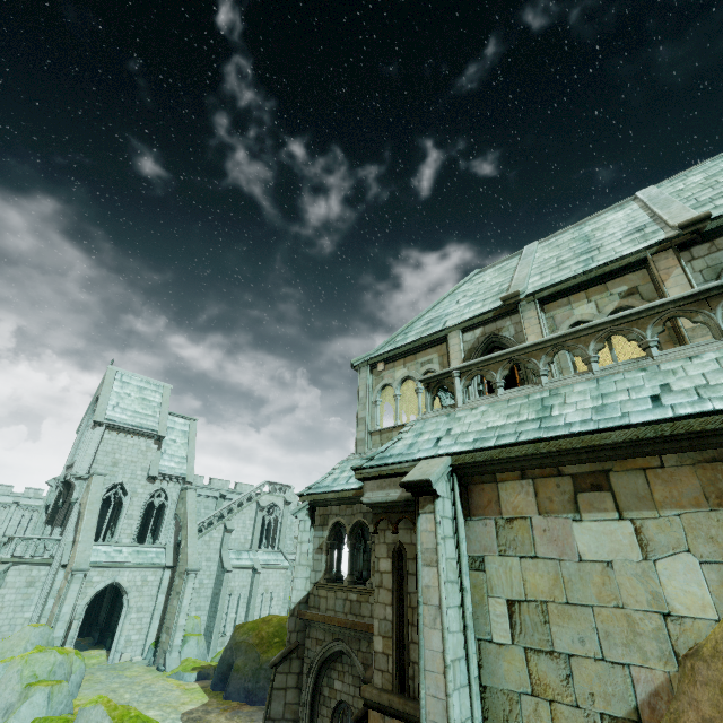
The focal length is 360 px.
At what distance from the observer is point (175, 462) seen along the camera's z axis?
3219 cm

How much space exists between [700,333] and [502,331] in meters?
4.72

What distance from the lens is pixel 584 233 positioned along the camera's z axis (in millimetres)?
14156

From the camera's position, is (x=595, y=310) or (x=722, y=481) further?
(x=595, y=310)

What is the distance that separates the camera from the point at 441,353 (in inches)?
520

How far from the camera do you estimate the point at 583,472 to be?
6.01 metres

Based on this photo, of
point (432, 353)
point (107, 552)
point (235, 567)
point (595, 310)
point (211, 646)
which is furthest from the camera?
point (235, 567)

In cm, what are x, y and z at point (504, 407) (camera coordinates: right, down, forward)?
(314, 101, 794)

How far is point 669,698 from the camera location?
4.50 meters

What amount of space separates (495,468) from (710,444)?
10.1ft

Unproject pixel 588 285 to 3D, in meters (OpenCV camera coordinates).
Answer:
(6.53, -2.20, 10.43)

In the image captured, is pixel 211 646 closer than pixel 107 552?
No

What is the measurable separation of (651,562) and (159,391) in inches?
1467

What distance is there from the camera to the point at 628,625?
16.3 ft

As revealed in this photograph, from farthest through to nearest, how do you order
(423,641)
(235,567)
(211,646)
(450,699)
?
(235,567)
(211,646)
(423,641)
(450,699)

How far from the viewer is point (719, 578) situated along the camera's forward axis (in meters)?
4.59

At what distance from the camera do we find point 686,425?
5.11m

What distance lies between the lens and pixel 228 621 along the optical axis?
102 ft

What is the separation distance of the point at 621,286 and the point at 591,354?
3.77 meters

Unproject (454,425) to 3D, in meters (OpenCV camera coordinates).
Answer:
(2.17, 1.49, 8.42)

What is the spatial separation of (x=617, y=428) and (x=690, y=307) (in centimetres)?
306

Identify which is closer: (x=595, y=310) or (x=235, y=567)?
(x=595, y=310)

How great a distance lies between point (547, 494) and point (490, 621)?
2.35 meters
